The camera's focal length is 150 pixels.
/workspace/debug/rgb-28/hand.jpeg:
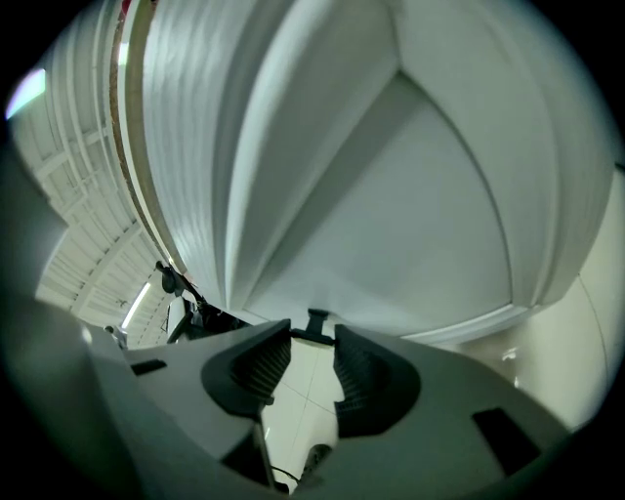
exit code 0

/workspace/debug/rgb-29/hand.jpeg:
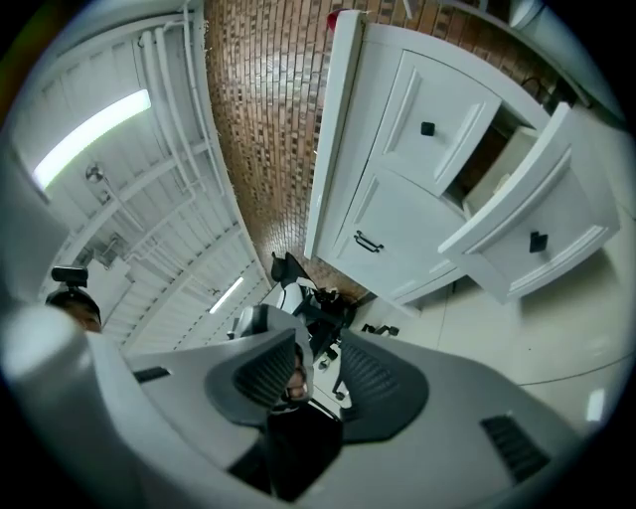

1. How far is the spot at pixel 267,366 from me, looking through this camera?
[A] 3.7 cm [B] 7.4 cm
B
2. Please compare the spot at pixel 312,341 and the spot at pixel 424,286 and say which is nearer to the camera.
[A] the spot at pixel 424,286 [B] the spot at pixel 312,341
A
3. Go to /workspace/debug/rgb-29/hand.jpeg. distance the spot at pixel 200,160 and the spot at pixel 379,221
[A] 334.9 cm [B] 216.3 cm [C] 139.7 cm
B
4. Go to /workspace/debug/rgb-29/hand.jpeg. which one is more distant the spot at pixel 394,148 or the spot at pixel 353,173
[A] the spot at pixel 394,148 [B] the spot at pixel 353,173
B
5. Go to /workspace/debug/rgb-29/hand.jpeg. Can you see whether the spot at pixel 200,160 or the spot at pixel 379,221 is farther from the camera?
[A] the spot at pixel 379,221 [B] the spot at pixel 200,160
B
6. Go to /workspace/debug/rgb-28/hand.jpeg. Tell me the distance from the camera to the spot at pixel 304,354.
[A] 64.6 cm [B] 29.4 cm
A
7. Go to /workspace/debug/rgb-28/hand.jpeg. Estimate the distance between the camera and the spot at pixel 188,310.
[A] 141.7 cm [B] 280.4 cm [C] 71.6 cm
C
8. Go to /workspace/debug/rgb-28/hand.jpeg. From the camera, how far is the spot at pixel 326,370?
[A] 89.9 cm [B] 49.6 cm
B
